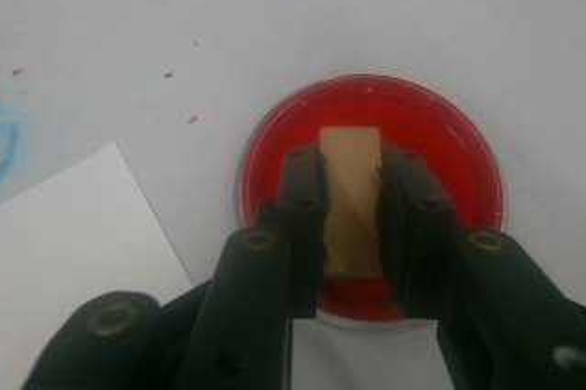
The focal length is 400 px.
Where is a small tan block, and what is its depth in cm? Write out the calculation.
Location: (352, 191)
Endpoints: (350, 128), (352, 278)
Span in the image = sqrt((352 - 350)**2 + (278 - 128)**2) = 150 px
Physical span ~ 3.7 cm
Distance from the camera = focal length * physical span / span in the image = 400 * 3.7 / 150 = 9.9 cm
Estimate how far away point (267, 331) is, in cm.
5.5
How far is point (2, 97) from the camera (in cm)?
14.6
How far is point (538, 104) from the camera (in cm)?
14.5
